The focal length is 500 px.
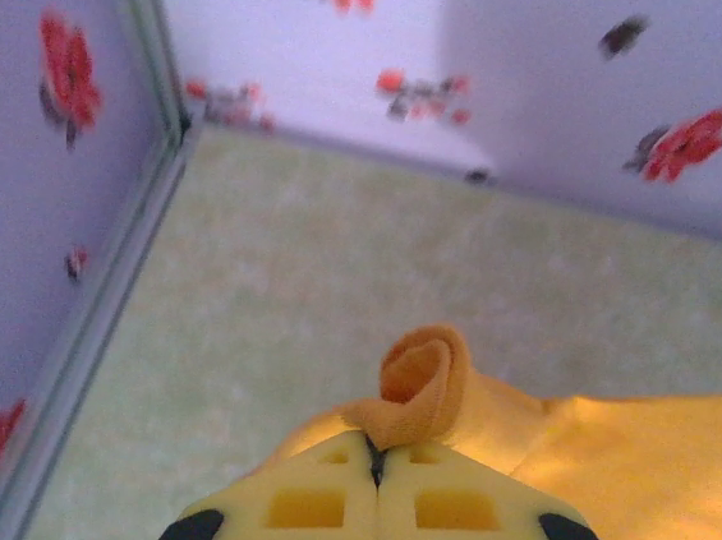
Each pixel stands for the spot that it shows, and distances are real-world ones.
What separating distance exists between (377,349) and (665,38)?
406mm

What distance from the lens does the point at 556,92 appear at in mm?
529

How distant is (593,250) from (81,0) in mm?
602

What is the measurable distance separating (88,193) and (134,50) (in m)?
0.161

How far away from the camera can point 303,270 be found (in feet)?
1.814

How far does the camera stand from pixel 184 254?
542 millimetres

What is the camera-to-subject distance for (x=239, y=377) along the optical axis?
490 millimetres

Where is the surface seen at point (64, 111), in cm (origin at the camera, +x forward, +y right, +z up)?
(45.3, -26.6, 14.2)

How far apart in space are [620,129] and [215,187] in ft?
1.529

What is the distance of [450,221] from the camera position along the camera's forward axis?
0.609 metres

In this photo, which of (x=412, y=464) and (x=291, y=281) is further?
(x=291, y=281)

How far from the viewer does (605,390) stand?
1.755ft

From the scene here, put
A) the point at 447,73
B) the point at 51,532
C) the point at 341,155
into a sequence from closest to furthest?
the point at 51,532 → the point at 447,73 → the point at 341,155

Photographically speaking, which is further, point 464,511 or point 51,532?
point 51,532

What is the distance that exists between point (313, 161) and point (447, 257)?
20.3cm

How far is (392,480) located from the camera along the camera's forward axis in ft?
0.234

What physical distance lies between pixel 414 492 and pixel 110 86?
56.3 centimetres

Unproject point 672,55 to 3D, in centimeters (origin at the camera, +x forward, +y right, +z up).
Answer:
(47.2, 30.0, 20.7)

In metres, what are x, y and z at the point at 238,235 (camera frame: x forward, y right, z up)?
(0.561, -0.136, 0.038)

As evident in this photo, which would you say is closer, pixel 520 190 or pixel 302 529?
pixel 302 529

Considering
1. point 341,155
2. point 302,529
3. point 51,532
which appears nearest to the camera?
point 302,529

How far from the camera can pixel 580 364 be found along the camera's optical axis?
54.5 centimetres

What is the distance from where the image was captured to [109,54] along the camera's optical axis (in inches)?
19.73
